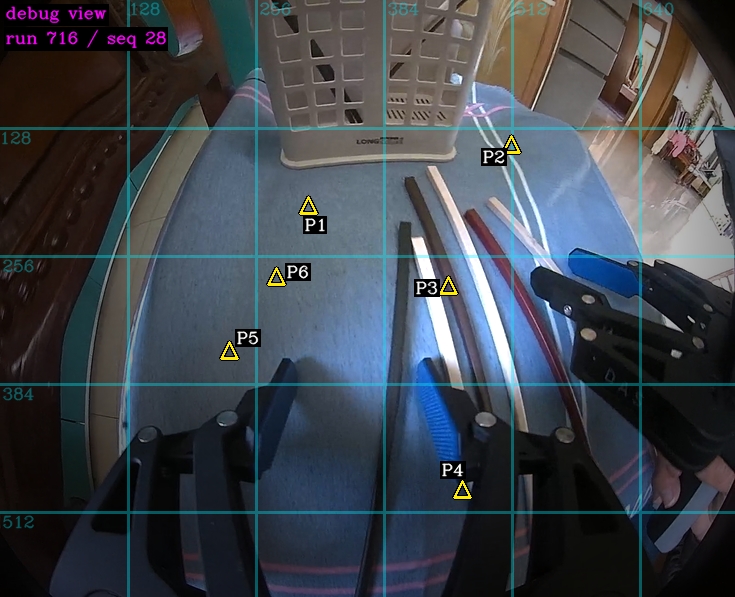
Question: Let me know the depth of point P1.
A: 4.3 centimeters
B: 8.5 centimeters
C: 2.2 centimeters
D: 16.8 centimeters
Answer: D

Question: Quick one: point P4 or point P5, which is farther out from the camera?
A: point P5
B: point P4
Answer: A

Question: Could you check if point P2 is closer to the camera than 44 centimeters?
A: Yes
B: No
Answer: A

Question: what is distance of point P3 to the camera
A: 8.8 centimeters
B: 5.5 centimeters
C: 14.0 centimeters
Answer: C

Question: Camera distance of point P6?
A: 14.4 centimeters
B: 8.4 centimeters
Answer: A

